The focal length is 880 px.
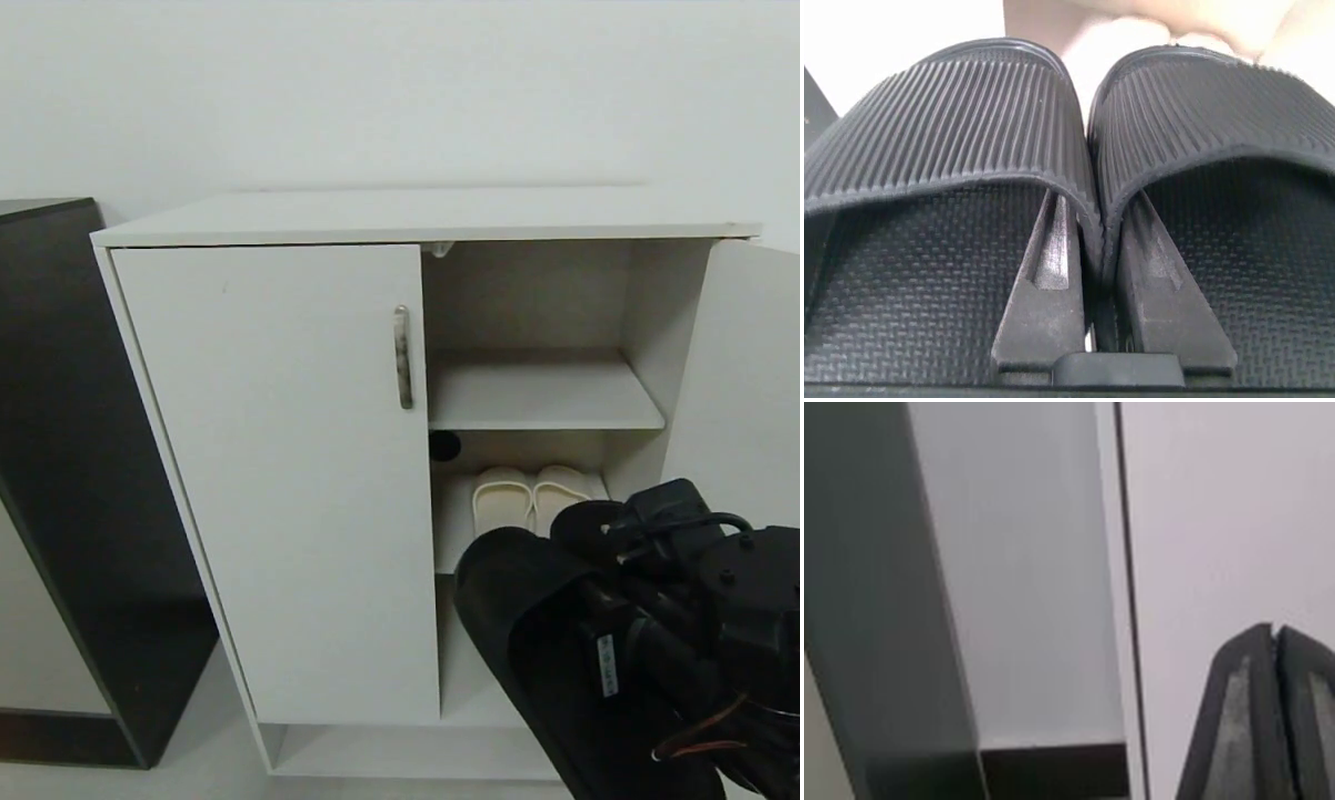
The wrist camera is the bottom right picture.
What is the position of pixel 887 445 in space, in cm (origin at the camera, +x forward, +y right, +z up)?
(67.2, -12.8, 11.0)

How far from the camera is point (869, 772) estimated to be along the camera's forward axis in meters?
0.584

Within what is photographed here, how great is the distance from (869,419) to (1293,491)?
0.318m

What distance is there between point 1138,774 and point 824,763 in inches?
7.81

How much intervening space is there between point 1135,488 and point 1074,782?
0.490m

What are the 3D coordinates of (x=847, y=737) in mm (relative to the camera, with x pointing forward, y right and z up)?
(561, -135, -86)

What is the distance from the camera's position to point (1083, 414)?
2.332 feet

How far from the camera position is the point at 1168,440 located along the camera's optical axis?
17.59 inches

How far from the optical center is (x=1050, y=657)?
0.827 metres

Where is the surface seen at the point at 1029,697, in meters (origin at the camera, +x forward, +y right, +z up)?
(0.851, -0.036, -0.095)

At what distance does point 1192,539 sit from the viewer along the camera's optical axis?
0.473 metres

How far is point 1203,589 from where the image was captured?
48.9cm

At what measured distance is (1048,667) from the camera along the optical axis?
0.832 m

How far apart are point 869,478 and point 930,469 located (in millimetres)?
125

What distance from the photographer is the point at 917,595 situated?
28.30 inches

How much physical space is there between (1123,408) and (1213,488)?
62mm

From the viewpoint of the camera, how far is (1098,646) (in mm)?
814
